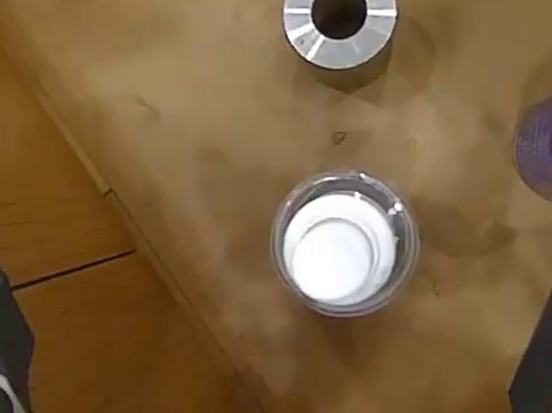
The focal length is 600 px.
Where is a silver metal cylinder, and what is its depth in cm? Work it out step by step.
Pixel: (337, 17)
Opposite edges: (283, 21), (397, 21)
Size in pixels = 397 − 283 = 114 px
Actual size ≈ 3.8 cm
Distance = focal length × actual size / size in pixels = 600 × 3.8 / 114 = 20.0 cm
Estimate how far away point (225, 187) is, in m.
0.261
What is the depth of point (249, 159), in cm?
25.8
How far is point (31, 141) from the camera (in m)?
0.247
